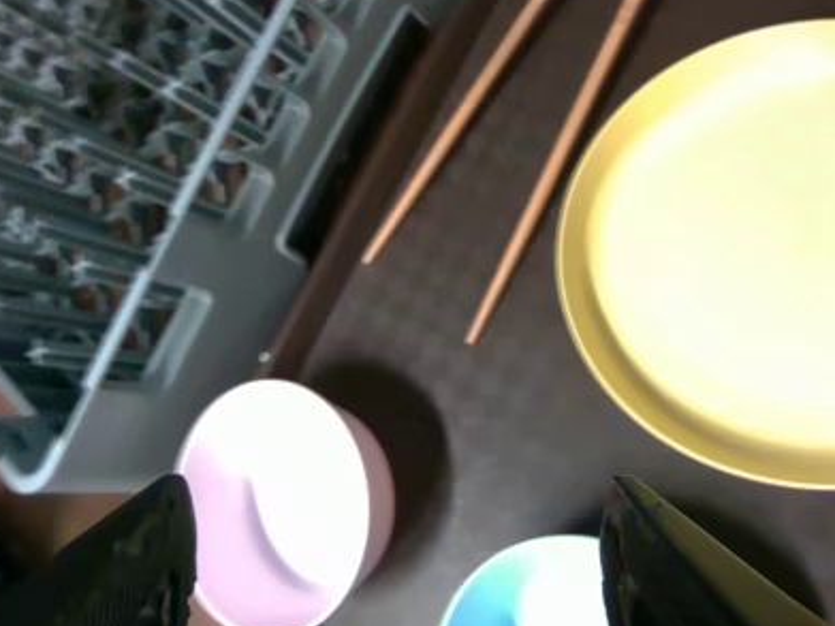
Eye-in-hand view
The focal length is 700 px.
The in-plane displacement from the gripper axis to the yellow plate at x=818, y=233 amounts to 173 mm right and 26 mm down.
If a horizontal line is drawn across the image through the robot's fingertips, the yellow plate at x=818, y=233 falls above it.
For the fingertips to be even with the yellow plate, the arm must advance 191 mm.
